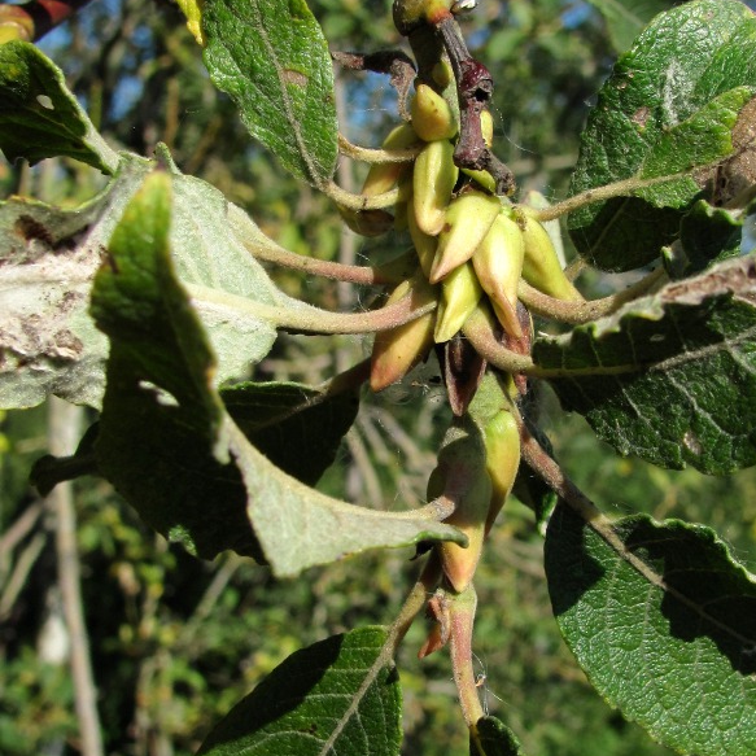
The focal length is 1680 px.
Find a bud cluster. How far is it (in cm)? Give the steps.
Pixel: (453, 239)
Opposite edges: (440, 68), (463, 324)
Apparent size = √((463 − 440)² + (324 − 68)²) = 257 px
Physical size ≈ 3.4 cm
Distance from the camera = focal length × physical size ÷ apparent size = 1680 × 3.4 ÷ 257 = 22.2 cm
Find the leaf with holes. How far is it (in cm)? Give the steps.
Pixel: (197, 425)
Opposite edges: (100, 274), (310, 566)
Apparent size = √((310 − 100)² + (566 − 274)²) = 360 px
Physical size ≈ 4.1 cm
Distance from the camera = focal length × physical size ÷ apparent size = 1680 × 4.1 ÷ 360 = 19.1 cm
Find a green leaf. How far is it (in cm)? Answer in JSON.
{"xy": [739, 349], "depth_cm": 20.8}
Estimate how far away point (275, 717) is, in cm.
23.4
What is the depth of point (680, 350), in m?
0.21
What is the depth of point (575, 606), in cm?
24.2
